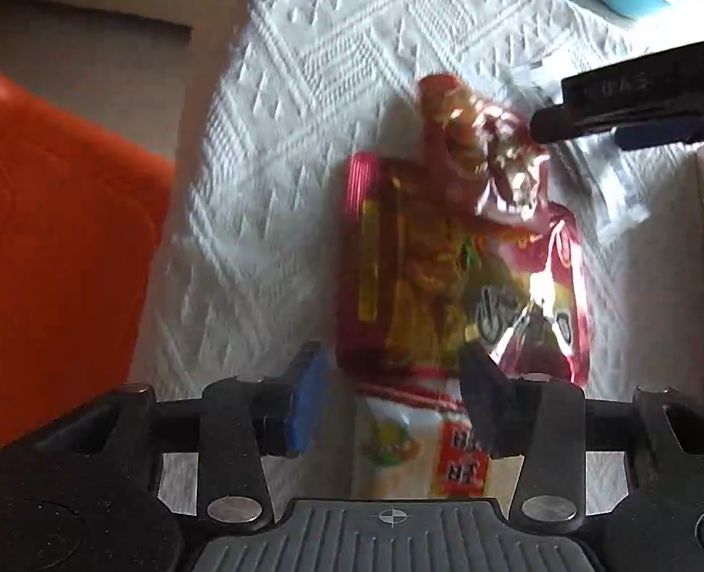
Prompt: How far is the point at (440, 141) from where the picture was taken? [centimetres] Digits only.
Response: 23.5

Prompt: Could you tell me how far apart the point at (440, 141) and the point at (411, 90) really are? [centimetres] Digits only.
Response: 3.4

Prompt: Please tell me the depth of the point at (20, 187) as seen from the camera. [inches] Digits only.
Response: 15.1

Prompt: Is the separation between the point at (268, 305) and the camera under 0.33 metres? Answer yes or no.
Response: yes

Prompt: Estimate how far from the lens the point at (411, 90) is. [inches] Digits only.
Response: 9.7

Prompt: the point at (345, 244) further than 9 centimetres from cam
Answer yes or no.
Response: yes

